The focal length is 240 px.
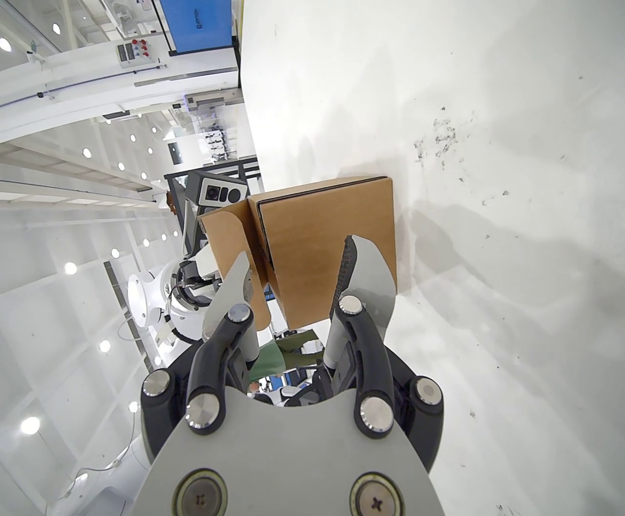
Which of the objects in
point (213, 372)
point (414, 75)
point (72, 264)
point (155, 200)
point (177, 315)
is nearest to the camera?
point (213, 372)

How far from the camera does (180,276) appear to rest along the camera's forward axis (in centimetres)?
27.2

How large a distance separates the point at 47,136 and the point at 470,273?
492.8 centimetres

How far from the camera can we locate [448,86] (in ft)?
0.279

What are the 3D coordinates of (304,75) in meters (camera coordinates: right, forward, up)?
(0.007, 0.212, 0.163)

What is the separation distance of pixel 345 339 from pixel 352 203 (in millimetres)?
78

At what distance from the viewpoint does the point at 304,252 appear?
0.437 ft

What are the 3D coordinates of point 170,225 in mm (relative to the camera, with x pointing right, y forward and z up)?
(-3050, 5654, 575)

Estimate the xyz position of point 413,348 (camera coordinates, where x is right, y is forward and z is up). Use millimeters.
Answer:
(81, 159, -69)

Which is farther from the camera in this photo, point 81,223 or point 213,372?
point 81,223

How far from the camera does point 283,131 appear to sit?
328mm

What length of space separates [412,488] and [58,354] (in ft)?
14.701

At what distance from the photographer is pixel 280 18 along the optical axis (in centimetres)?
22.4

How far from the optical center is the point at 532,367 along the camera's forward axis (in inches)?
3.12

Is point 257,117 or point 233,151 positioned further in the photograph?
point 233,151

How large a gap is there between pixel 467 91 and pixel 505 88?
0.048 feet

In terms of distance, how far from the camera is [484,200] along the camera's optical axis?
0.278 ft

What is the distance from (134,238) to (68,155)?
1834 mm

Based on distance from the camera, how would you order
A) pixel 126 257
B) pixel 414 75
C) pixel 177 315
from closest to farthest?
pixel 414 75, pixel 177 315, pixel 126 257

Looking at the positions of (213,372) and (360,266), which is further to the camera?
(360,266)

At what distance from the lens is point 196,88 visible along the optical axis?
10.521 ft

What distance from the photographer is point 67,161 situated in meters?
3.338

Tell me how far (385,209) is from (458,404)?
121 millimetres
